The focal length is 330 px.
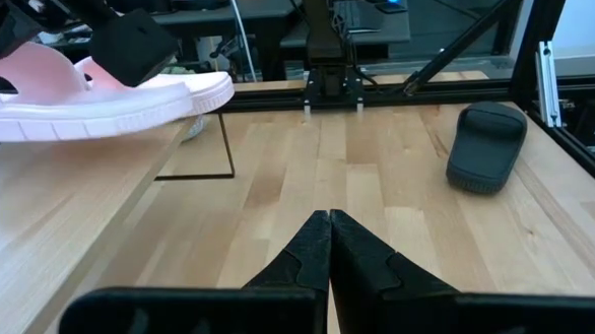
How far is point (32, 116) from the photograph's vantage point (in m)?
0.25

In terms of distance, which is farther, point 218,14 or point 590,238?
point 218,14

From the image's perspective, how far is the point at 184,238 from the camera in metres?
0.41

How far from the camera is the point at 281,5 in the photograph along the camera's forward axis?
947mm

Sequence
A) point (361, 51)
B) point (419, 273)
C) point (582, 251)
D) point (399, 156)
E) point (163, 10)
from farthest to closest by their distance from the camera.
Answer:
point (163, 10)
point (361, 51)
point (399, 156)
point (582, 251)
point (419, 273)

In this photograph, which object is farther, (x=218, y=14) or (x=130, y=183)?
(x=218, y=14)

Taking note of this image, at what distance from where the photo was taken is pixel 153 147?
0.997 feet

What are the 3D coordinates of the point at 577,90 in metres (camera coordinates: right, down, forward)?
(0.523, -0.142, 0.607)

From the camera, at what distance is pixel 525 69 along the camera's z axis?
1.950 feet

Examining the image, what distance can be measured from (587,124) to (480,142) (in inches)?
13.12

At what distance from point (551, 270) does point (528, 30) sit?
444 millimetres

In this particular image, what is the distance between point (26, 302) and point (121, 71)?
155 mm

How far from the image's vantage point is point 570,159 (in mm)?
463

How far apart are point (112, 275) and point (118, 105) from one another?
0.700ft

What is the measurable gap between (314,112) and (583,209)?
449 millimetres

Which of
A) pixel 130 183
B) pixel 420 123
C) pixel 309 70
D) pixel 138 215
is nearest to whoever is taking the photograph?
pixel 130 183

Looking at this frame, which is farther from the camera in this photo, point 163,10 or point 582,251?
point 163,10

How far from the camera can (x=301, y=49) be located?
2.989 ft

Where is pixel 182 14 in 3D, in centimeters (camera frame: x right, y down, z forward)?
(-35.4, -46.8, 100.7)

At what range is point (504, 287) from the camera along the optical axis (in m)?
0.31

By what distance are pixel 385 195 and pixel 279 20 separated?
2.157ft

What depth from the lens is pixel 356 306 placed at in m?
0.07

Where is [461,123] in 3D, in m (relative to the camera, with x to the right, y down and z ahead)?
(0.258, -0.069, 0.515)
